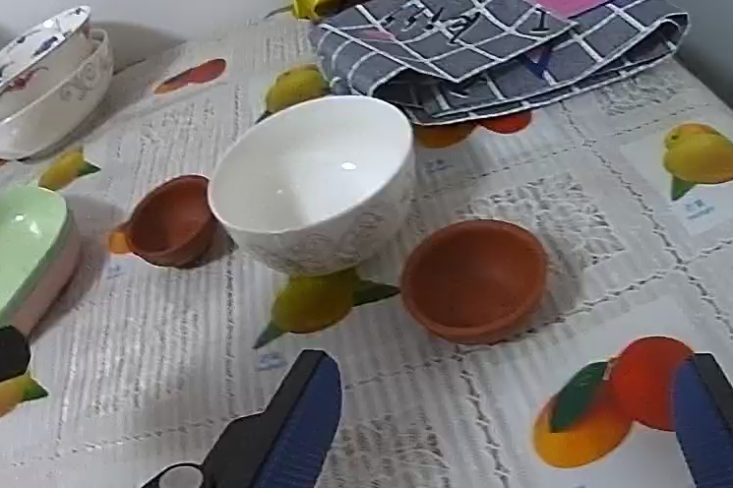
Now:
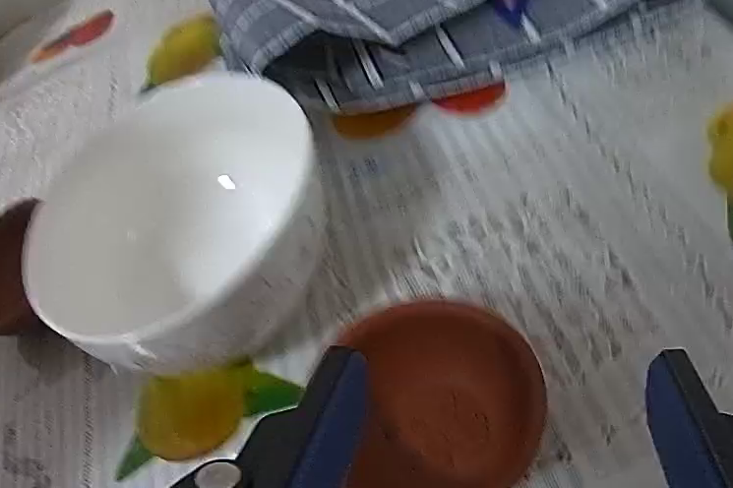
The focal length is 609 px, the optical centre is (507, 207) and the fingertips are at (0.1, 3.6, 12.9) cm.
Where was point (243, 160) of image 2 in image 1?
[359, 150]
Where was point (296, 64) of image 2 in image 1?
[389, 94]
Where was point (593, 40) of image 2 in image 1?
[592, 85]
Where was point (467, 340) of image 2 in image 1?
[502, 248]
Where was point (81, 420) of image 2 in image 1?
[224, 317]
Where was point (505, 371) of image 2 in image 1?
[524, 260]
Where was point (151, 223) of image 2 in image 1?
[287, 191]
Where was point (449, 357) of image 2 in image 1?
[489, 259]
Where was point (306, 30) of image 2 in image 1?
[400, 69]
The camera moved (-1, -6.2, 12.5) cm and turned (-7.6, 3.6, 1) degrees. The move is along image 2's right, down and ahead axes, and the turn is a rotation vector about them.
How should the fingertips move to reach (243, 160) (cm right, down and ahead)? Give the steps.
Same point in image 1: (359, 150)
Lens distortion: noticeable, but triangulation still works here
With the camera's turn undone = (359, 150) rotated by (7.6, -3.6, -1) degrees = (312, 68)
Shift in y = 68 - 160 = -92 px
Pixels from centre = 68 - 207 = -139 px
Depth = (focal length * move down - pixels from centre * move ahead) / shift = (609 * (-6.2) - (-139) * 12.5) / (-92) = (-3775.8 - (-1737.5)) / (-92) = -2038.3 / (-92) = 22.2 cm
Right of the camera ~ -10.3 cm
Down from the camera ~ -1.8 cm
Offset = (right, down, depth) - fingertips = (-10.3, -1.8, 22.2) - (0.1, 3.6, 12.9) = (-10.4, -5.4, 9.3) cm
Would the fingertips close on that exact spot? no
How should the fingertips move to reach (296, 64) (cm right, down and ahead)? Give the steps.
Same point in image 1: (389, 94)
Lens distortion: too large to triangulate
Estimated depth ~ 26.6 cm
Right of the camera ~ -9.8 cm
Down from the camera ~ -6.7 cm
Offset = (right, down, depth) - fingertips = (-9.8, -6.7, 26.6) - (0.1, 3.6, 12.9) = (-9.9, -10.3, 13.7) cm
Would the fingertips close on that exact spot? no
